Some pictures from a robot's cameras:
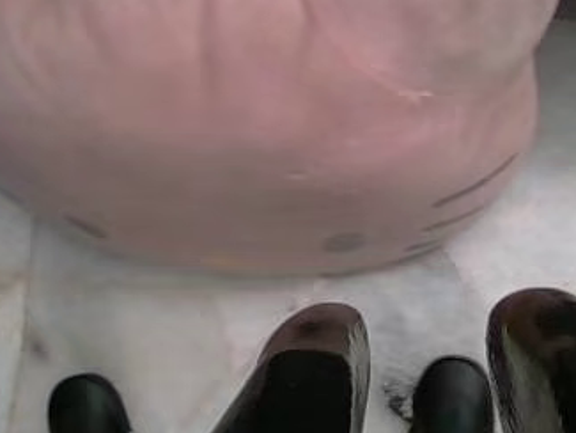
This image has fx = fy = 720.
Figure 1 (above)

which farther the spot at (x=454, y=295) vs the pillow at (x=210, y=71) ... the spot at (x=454, y=295)
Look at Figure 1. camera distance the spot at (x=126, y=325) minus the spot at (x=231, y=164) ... 25 cm
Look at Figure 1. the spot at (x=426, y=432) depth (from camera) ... 58 cm
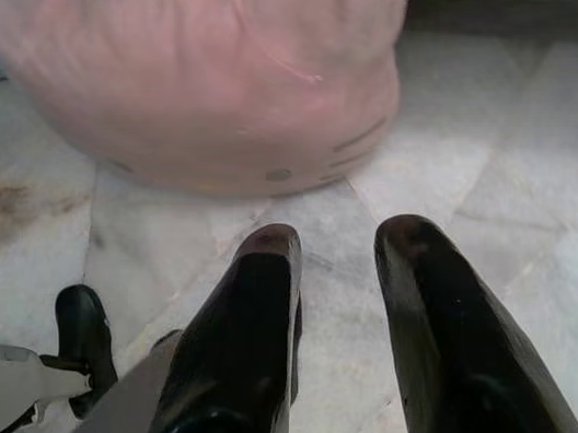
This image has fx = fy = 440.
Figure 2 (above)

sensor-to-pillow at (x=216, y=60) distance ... 36 cm
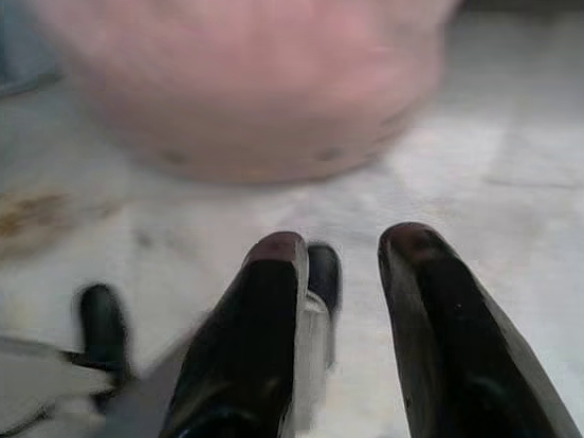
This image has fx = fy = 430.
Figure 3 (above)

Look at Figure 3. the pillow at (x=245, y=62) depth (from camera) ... 39 cm
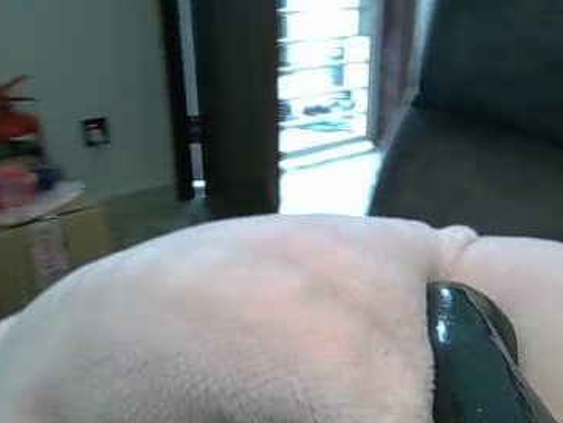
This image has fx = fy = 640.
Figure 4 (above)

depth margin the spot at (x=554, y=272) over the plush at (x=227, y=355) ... 4 cm
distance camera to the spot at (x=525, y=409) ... 6 cm
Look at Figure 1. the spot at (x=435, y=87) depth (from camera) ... 39 cm
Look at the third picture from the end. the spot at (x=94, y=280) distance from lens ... 69 cm
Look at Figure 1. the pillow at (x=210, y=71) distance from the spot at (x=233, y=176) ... 7 cm
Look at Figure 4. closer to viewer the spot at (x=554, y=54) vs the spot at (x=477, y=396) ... the spot at (x=477, y=396)
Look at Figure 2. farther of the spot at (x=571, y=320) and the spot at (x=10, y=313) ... the spot at (x=10, y=313)
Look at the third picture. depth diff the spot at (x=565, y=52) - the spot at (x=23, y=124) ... -11 cm
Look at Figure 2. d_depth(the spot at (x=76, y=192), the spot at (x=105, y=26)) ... 33 cm
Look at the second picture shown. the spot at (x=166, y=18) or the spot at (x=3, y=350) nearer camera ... the spot at (x=166, y=18)
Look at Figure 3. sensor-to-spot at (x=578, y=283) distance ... 62 cm
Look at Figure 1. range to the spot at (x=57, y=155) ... 46 cm
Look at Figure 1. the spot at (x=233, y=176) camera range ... 44 cm
